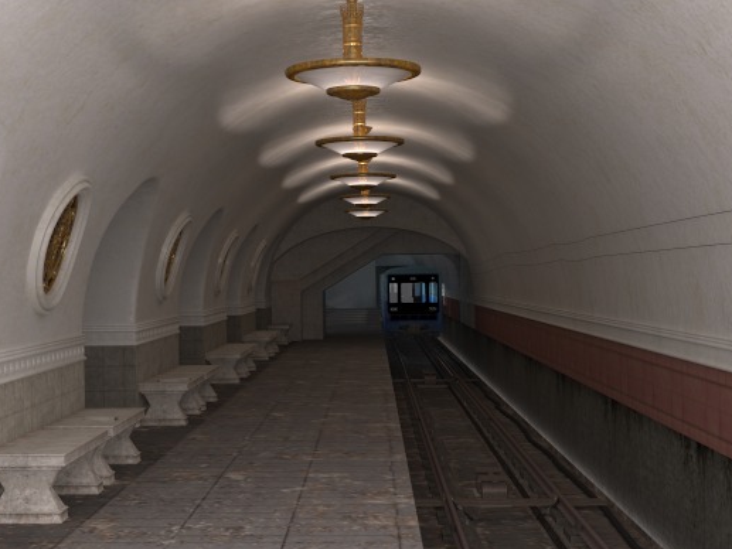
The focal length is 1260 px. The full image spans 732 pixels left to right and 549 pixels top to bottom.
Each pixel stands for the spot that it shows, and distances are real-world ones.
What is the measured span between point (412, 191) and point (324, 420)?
15.8m

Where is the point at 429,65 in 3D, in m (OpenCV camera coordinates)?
(0.66, -2.17, 13.09)

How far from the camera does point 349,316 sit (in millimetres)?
56807

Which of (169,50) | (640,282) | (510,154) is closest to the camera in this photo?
(169,50)

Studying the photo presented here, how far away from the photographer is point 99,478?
10.3 metres

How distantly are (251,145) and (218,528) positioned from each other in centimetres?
882

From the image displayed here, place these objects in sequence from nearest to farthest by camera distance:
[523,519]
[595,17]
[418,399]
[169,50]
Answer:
[595,17], [169,50], [523,519], [418,399]

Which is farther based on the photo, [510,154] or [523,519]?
[510,154]

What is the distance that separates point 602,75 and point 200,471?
16.1 ft

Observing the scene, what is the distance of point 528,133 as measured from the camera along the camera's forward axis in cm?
1422

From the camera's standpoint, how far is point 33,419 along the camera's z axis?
33.8 feet

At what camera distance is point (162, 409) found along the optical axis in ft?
49.1

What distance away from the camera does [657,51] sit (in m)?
8.44

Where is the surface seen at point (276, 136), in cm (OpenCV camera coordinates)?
(-124, -191, 1740)

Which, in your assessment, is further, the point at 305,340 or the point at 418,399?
the point at 305,340

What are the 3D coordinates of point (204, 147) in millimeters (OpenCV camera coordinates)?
(-1880, -1473, 14539)

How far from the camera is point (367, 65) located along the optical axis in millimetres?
8879

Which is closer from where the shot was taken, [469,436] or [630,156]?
[630,156]

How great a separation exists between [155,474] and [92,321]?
13.6 ft

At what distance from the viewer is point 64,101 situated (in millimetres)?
8840

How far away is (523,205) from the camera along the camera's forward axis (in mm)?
18922

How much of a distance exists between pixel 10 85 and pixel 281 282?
27.4 metres

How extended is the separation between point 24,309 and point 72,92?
6.81 ft
